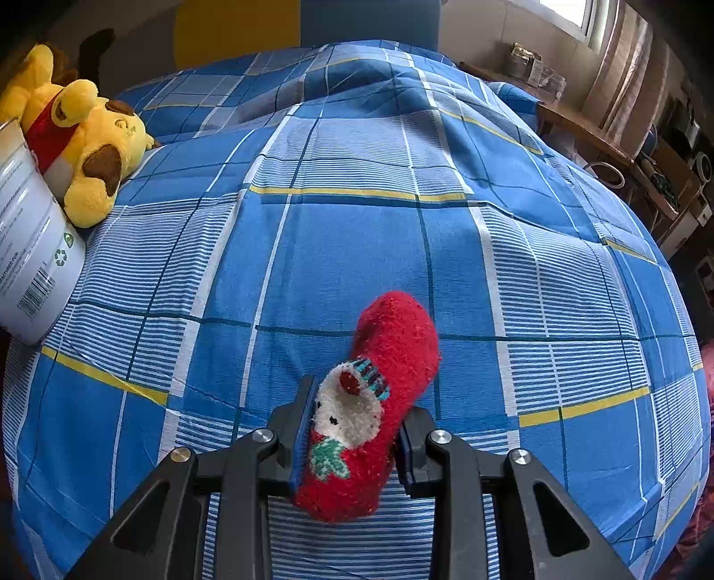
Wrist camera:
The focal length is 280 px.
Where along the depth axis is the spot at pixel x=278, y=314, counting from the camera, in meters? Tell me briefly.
The camera sees the spot at pixel x=278, y=314 at a depth of 0.140 m.

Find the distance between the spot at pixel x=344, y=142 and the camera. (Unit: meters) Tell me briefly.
The distance from the camera to the spot at pixel x=344, y=142 is 0.223 m.

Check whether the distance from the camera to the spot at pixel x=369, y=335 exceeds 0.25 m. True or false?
False.

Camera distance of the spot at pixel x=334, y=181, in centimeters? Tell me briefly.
Relative to the camera, the spot at pixel x=334, y=181 sits at a depth of 19.2 cm.

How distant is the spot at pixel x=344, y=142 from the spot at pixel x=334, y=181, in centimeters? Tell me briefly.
distance from the spot at pixel x=334, y=181 to the spot at pixel x=344, y=142 is roughly 6.9 cm

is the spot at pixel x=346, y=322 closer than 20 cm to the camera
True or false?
True.

